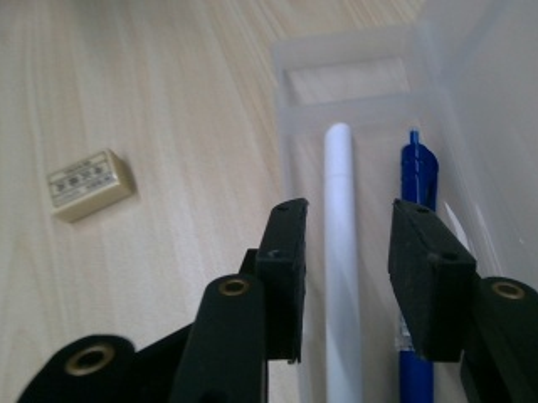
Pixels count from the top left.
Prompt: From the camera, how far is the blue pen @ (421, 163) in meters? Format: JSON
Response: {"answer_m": 0.158}

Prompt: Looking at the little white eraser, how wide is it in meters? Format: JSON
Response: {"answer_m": 0.024}

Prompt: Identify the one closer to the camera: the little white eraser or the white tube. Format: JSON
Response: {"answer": "white tube"}

